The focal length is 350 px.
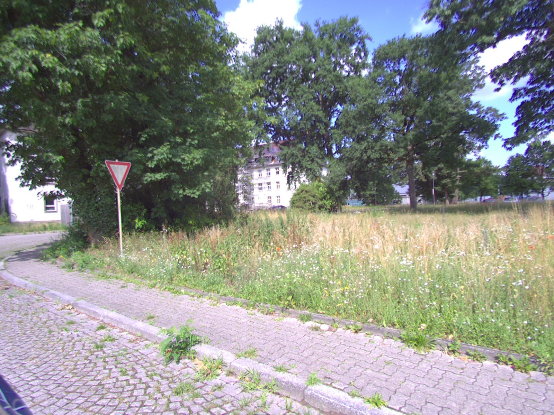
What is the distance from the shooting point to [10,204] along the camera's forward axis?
4013 centimetres

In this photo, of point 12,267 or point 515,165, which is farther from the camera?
point 515,165

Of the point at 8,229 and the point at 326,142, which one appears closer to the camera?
the point at 8,229

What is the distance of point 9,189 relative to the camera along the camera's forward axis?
1595 inches

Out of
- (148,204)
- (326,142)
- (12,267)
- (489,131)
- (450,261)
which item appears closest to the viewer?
(450,261)

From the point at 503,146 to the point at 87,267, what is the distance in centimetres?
2460

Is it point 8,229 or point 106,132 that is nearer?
point 106,132

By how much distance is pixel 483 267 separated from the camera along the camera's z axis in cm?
457

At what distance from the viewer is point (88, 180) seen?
11.3 metres

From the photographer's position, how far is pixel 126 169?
30.3 ft

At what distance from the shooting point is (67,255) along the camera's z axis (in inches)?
420

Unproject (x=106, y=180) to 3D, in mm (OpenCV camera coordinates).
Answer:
(-5615, -872, 11205)

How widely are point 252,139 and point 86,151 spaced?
6504 mm

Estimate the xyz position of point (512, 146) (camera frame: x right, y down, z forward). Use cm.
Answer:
(1475, -371, 2214)

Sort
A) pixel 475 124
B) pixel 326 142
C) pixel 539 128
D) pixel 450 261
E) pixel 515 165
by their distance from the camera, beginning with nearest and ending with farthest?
1. pixel 450 261
2. pixel 539 128
3. pixel 475 124
4. pixel 326 142
5. pixel 515 165

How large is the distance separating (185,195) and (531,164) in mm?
77482

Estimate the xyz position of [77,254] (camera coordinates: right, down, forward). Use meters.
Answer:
(-6.08, 1.39, 10.31)

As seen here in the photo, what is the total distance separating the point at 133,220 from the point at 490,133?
3364 centimetres

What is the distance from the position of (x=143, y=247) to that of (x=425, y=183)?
2528 inches

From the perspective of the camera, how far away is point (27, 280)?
794 cm

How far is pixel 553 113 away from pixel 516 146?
8.20 feet

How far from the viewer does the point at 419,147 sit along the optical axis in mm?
36350

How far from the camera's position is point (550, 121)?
2106 centimetres
